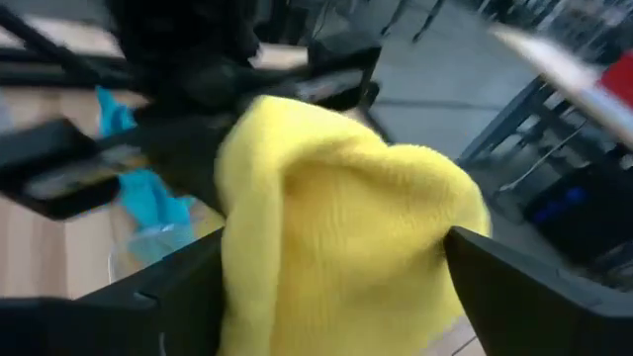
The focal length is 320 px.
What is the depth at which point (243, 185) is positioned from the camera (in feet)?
0.27

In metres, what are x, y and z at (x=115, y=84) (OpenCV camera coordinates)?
(-0.312, -0.146, 0.486)

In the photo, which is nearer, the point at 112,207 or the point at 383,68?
the point at 112,207

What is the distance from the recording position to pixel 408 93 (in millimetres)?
2756

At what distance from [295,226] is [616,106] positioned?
7.588 ft

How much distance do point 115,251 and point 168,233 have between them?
57mm

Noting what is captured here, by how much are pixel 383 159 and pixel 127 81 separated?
0.53 metres

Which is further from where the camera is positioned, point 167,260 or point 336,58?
point 336,58

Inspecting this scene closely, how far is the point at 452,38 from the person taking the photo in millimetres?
4236

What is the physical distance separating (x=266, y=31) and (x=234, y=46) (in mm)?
2164

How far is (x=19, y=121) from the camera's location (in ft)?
1.33

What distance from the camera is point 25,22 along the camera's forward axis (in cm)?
39.9

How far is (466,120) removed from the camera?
9.243 ft

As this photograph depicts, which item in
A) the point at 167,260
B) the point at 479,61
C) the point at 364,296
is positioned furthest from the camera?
the point at 479,61

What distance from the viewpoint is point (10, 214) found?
0.34 m

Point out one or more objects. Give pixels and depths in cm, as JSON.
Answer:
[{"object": "hanging towel", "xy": [336, 227], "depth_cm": 9.2}]

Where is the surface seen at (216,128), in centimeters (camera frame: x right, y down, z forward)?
(-4.7, -2.4, 14.6)

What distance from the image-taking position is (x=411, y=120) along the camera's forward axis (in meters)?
2.47
